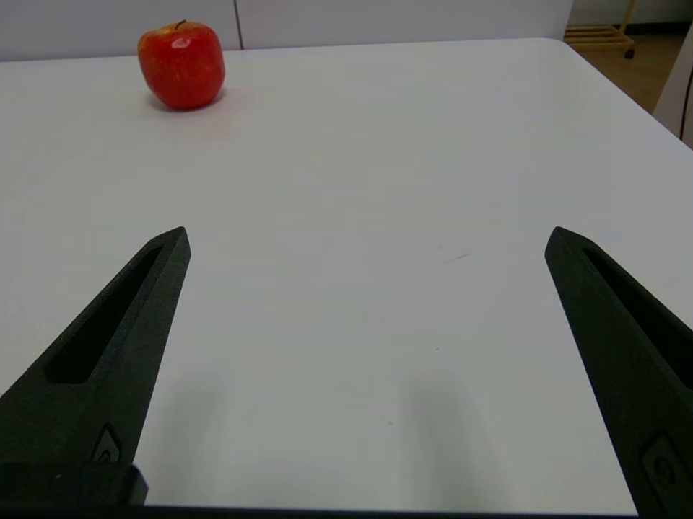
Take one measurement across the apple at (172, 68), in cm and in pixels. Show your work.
Actual size ≈ 7.3 cm
Opposite edges: (144, 78), (222, 53)
Size in pixels = √((222 − 144)² + (78 − 53)²) = 82 px
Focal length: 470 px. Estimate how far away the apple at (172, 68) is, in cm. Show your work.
Depth = focal length × actual size / size in pixels = 470 × 7.3 / 82 = 41.8 cm
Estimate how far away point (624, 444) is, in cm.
9.0
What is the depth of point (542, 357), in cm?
20.3
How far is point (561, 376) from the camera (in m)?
0.195
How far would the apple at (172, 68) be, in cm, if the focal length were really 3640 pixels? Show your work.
Depth = focal length × actual size / size in pixels = 3640 × 7.3 / 82 = 324.0 cm
